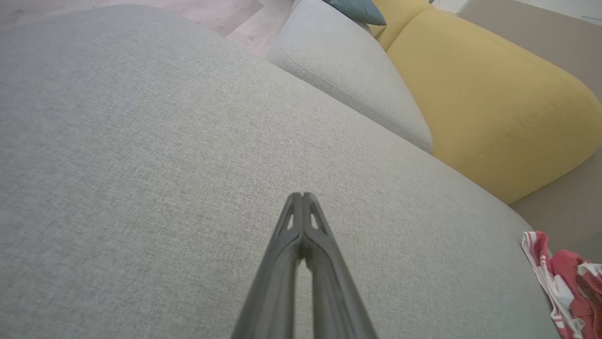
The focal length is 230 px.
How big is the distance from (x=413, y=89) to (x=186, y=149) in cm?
107.7

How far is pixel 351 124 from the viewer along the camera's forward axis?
36.9 centimetres

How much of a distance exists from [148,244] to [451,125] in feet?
2.828

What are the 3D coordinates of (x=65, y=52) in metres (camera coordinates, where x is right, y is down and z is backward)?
(-0.216, -0.117, -0.197)

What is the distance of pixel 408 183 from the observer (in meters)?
0.326

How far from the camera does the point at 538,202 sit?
697mm

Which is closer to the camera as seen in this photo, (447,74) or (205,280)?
(205,280)

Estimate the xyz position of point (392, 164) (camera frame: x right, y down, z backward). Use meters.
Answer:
(0.138, -0.024, -0.344)

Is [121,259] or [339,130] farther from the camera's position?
[339,130]

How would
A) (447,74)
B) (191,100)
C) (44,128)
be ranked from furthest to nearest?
(447,74) > (191,100) > (44,128)

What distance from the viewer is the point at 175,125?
19.8 centimetres

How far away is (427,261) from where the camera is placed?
0.812ft

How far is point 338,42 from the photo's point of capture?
2.495 feet

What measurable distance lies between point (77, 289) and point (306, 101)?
1.032ft

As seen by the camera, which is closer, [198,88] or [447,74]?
[198,88]

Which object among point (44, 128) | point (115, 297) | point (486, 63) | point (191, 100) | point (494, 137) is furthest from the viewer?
point (486, 63)

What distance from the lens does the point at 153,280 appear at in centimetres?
13.1

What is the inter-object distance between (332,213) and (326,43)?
2.115ft

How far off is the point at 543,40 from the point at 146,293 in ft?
4.843

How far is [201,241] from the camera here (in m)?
0.155

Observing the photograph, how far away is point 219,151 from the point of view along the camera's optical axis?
0.204m

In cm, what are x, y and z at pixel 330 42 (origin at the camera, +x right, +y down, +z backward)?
(9.2, -43.0, -71.1)

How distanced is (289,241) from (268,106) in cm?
23.5
